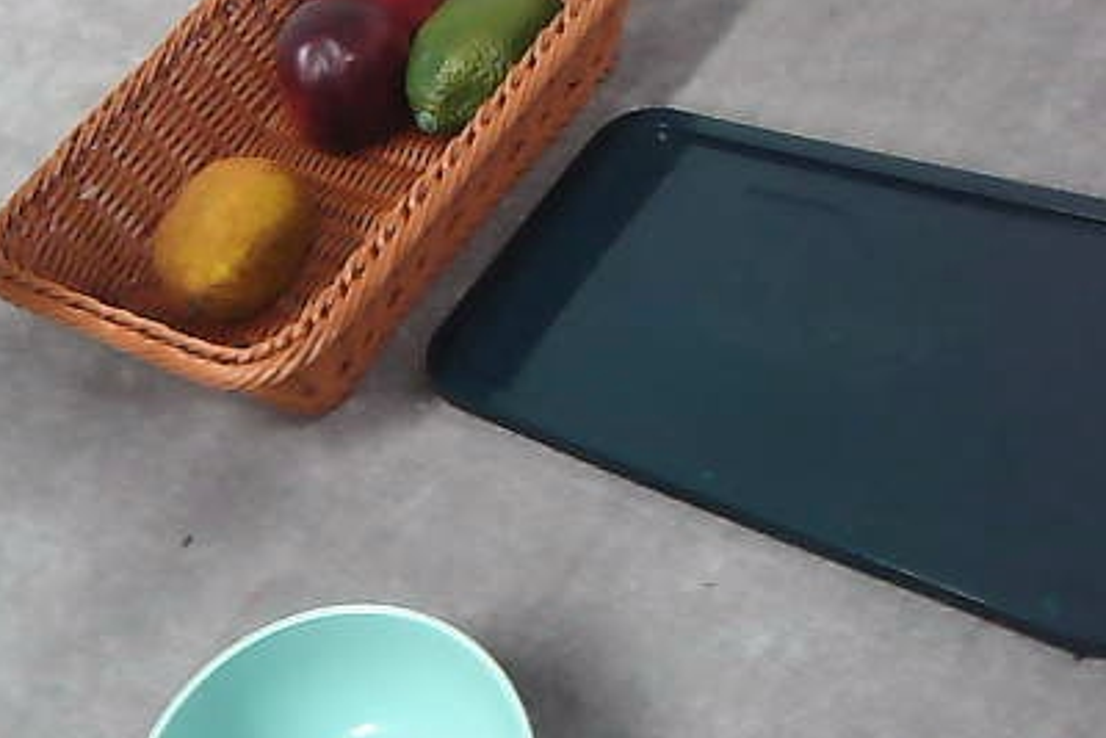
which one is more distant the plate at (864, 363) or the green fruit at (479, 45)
the green fruit
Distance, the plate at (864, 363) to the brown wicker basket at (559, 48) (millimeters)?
167mm
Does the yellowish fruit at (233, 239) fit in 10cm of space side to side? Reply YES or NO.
YES
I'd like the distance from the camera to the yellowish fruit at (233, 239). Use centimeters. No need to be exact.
49cm
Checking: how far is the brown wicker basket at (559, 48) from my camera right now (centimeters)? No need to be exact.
48cm
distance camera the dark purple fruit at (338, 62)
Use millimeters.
516mm
